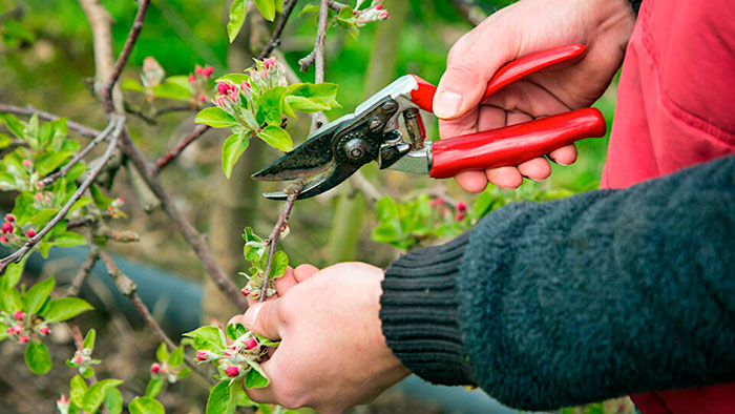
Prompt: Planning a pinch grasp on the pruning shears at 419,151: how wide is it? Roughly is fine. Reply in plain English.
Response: Probably around 7 centimetres.

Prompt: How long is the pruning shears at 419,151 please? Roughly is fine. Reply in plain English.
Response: Maybe 22 centimetres.

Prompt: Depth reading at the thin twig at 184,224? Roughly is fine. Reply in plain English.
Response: It's roughly 67 centimetres from the lens.

